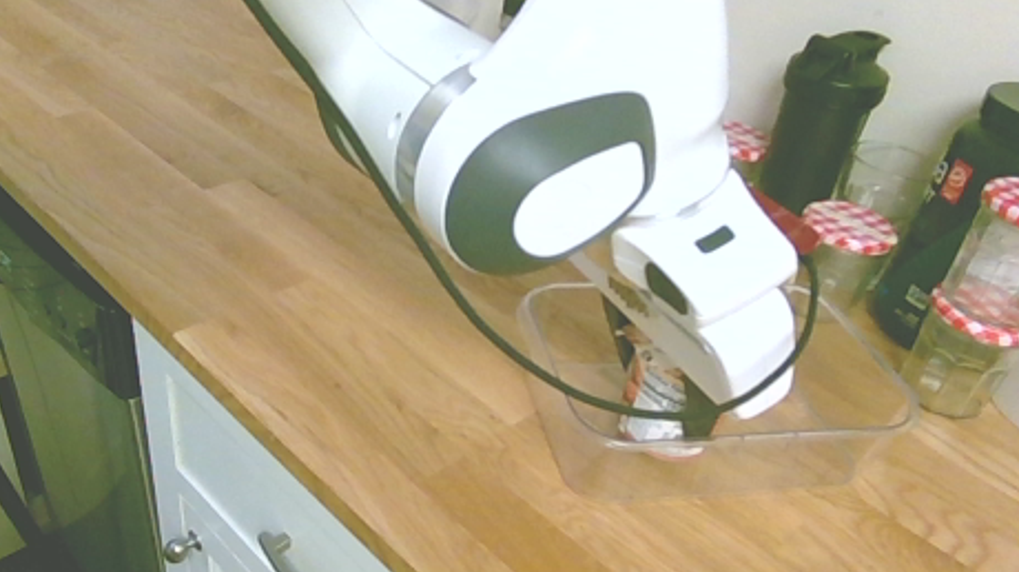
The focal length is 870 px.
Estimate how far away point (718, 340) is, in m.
0.449
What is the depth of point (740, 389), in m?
0.464
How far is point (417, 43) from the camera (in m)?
0.432
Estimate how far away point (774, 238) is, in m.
0.447
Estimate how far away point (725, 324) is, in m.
0.450
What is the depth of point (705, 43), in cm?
39.1
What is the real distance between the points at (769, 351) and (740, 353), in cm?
1.8
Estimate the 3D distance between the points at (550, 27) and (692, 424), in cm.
30.1
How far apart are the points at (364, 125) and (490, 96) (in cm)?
8.5
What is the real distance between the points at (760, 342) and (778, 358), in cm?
1.8
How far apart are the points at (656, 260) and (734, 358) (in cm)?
6.5
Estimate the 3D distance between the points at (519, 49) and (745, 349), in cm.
19.6
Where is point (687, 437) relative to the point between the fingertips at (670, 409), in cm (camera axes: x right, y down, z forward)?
0.2, 1.6, -3.6
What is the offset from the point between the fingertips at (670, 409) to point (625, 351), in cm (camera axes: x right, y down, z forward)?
-3.4, -4.2, -0.7
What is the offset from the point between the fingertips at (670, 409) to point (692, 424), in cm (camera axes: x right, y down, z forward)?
-0.1, 0.5, -5.6
